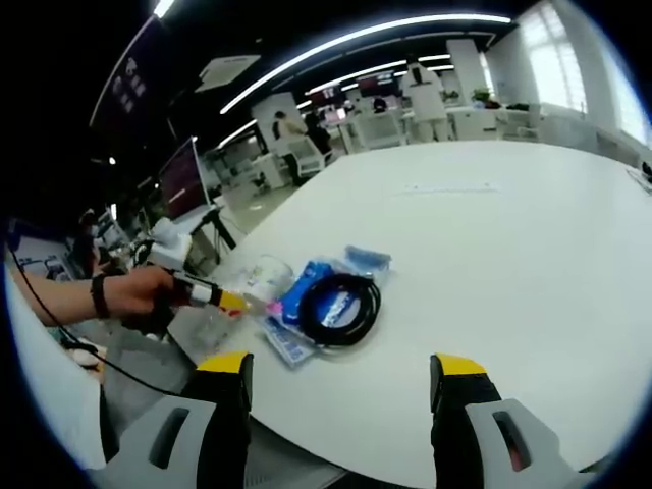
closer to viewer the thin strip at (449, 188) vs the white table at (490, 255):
The white table
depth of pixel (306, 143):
256 cm
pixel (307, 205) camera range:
70 cm
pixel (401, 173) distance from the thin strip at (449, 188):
22 cm
